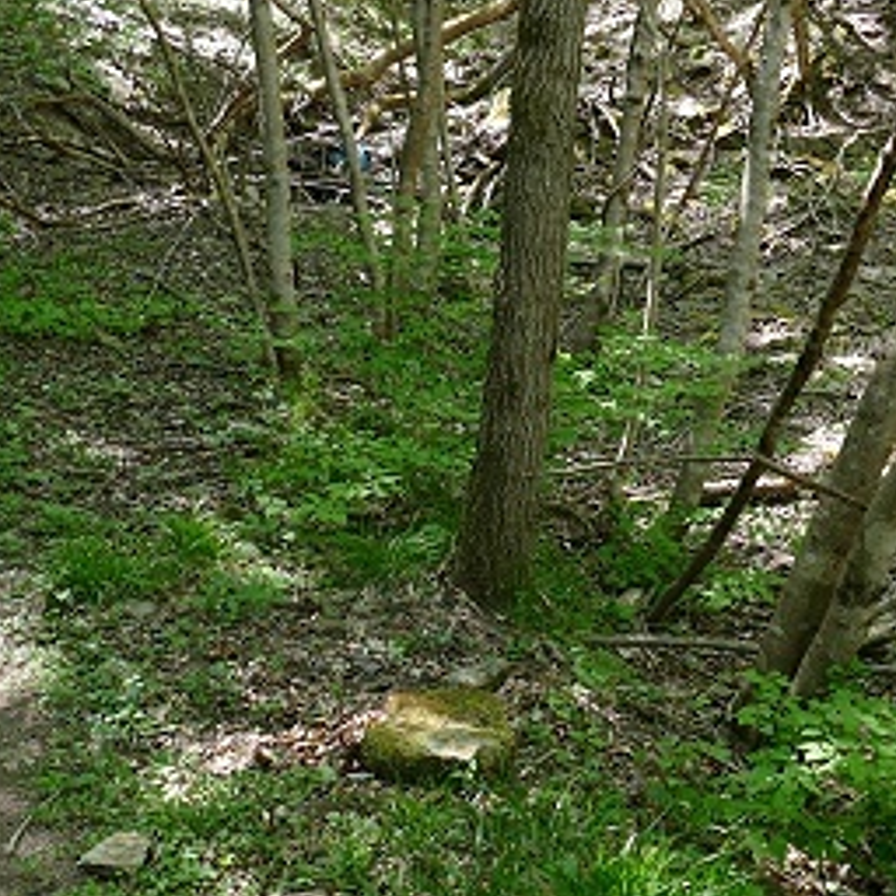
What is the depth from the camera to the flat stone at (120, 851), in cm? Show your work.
Opposite edges: (78, 858), (151, 853)
True size across the line of sight ≈ 22.7 cm
Size in pixels = √((151 − 78)² + (858 − 853)²) = 73 px
Focal length ≈ 1350 px
Distance from the camera = focal length × true size ÷ size in pixels = 1350 × 22.7 ÷ 73 = 419.8 cm
